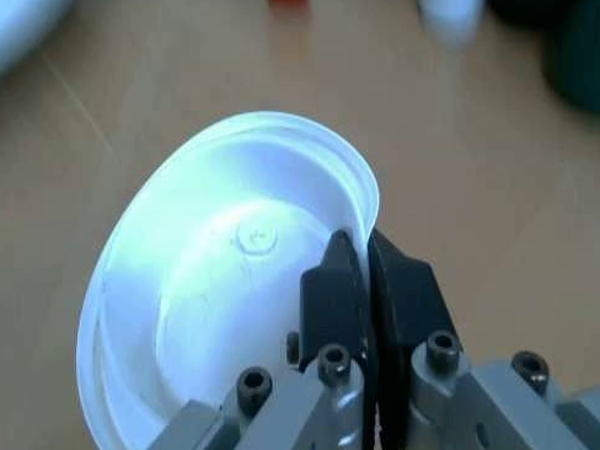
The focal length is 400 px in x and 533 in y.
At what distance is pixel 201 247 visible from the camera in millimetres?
160

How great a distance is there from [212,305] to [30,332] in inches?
8.71

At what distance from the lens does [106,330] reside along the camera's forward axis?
0.142 meters

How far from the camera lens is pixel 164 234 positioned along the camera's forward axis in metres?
0.157

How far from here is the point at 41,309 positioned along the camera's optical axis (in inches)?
11.94

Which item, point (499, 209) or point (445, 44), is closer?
point (499, 209)

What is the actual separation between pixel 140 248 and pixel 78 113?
0.321 metres

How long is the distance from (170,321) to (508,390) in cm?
11.9

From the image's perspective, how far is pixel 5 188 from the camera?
363 mm

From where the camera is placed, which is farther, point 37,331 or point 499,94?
point 499,94

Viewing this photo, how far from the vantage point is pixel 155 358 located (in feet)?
0.481

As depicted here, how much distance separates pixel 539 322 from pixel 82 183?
1.303 ft

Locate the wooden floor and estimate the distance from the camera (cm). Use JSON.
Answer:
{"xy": [146, 126], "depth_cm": 40.5}

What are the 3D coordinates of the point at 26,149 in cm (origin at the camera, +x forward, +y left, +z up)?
(38.8, 26.1, 5.4)

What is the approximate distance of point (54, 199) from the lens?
35.8 cm

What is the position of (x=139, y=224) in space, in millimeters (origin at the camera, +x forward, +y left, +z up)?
(153, 61, 0)

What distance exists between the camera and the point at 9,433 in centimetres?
25.8
